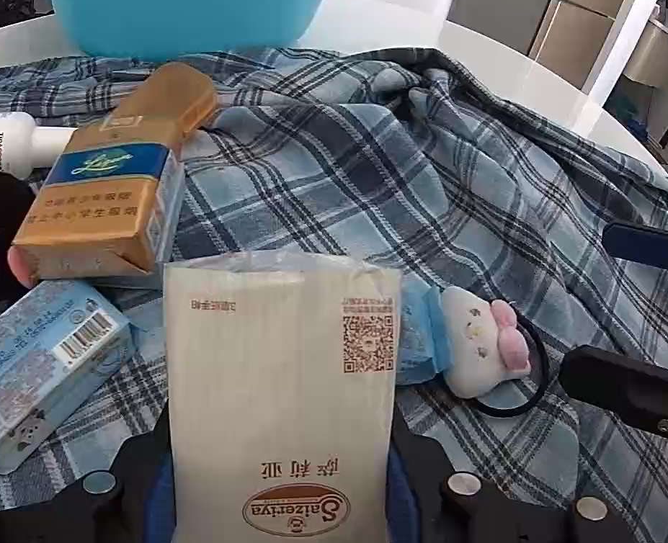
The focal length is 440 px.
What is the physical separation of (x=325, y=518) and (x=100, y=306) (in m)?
0.11

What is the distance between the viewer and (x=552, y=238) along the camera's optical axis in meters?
0.25

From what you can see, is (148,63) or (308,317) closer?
(308,317)

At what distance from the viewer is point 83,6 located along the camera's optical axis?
225 mm

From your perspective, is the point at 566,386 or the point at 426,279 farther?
the point at 426,279

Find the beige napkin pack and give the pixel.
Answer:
(277, 410)

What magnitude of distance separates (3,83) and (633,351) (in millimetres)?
454

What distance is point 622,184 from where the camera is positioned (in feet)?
0.96

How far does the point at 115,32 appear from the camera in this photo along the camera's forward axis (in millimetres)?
242

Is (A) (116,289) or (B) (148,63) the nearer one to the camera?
(A) (116,289)

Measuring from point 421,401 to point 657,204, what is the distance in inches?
11.50

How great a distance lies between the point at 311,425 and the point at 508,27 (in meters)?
1.89

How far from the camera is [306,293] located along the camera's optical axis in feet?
0.30

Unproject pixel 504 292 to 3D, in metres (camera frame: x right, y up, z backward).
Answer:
(0.088, -0.010, -0.216)

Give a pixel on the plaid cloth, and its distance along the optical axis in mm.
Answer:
[462,199], 242 mm

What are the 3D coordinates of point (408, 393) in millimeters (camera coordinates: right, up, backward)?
(30, -48, -171)

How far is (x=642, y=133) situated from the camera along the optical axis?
244.0 cm

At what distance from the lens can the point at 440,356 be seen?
0.534 ft

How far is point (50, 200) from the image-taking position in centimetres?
14.1
